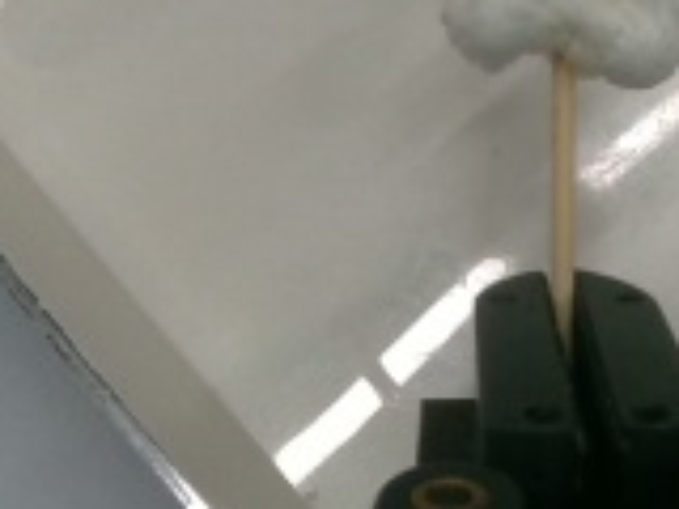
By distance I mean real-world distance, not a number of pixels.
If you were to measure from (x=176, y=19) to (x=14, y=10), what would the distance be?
0.075 feet

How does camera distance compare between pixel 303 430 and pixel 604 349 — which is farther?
pixel 303 430

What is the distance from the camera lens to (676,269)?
0.384 feet

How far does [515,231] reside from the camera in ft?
0.397

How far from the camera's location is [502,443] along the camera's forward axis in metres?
0.078

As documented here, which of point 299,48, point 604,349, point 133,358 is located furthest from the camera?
point 299,48

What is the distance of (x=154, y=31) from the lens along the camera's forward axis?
136mm

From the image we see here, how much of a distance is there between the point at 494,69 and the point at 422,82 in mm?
13

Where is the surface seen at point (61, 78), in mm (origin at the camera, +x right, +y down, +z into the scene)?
(-38, -24, 135)

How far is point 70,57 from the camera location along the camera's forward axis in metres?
0.136

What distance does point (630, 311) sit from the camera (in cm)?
9.0

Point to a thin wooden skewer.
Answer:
(566,171)

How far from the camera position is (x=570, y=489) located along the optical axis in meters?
0.077

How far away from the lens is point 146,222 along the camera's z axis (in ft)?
0.415

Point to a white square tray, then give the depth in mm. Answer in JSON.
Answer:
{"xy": [201, 44], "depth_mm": 135}

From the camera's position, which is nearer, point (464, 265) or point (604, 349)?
point (604, 349)

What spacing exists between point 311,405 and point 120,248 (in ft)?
0.108

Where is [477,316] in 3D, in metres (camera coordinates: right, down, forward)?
(0.015, 0.007, 0.100)

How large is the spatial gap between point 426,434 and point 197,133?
0.061 meters
